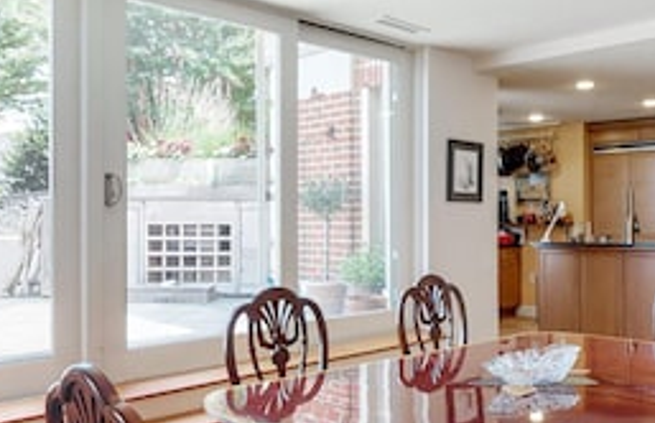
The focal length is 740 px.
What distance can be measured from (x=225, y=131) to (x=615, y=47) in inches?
95.7

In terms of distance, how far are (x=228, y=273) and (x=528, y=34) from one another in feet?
7.82

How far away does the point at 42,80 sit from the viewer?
3723mm

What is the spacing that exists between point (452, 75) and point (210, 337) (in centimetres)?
248

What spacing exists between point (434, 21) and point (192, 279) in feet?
6.69

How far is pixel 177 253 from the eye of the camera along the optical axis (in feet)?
13.5

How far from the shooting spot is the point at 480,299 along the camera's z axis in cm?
535

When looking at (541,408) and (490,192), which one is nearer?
(541,408)

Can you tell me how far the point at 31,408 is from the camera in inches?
136

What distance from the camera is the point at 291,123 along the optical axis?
4440mm

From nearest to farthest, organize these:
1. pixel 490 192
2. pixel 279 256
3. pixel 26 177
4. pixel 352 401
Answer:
pixel 352 401 < pixel 26 177 < pixel 279 256 < pixel 490 192

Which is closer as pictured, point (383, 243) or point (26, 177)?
point (26, 177)

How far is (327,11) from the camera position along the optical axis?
14.4 ft

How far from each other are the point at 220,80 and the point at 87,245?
1120 millimetres

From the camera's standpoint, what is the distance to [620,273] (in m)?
6.02

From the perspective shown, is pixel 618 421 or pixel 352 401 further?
pixel 352 401

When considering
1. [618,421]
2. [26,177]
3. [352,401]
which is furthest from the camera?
[26,177]

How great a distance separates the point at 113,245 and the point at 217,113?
2.96 ft

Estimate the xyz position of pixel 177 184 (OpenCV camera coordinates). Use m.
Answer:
(-0.73, -0.14, 4.10)

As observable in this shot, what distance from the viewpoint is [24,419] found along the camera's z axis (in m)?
3.31

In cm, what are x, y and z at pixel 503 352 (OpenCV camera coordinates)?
(64, 51, 259)

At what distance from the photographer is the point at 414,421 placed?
1766mm

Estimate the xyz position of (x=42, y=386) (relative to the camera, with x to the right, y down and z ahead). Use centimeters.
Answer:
(-122, 78, 368)
